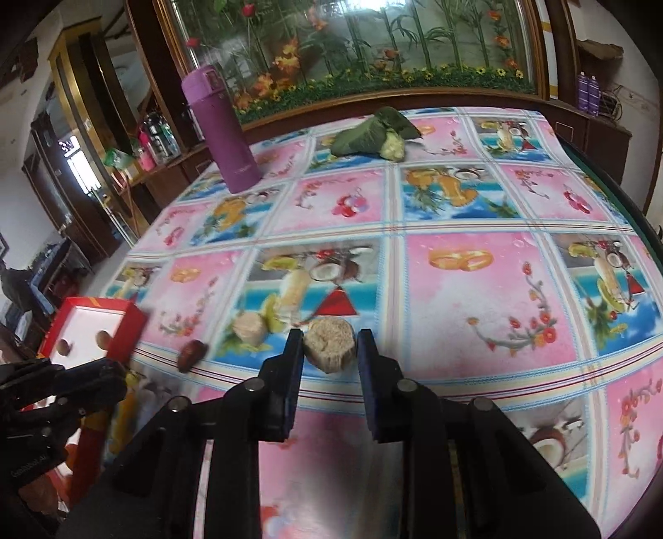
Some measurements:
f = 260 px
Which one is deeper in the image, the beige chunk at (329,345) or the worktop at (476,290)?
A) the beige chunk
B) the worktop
B
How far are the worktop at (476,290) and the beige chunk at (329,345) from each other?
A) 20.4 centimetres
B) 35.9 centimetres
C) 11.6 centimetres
C
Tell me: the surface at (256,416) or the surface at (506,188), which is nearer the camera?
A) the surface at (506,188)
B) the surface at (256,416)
B
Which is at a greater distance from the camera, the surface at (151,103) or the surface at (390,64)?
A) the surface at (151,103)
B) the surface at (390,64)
A
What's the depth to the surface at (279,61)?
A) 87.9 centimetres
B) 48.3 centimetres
A
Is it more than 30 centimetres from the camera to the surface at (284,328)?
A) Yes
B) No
B
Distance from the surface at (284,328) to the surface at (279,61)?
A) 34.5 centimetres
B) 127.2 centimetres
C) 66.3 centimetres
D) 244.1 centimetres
B
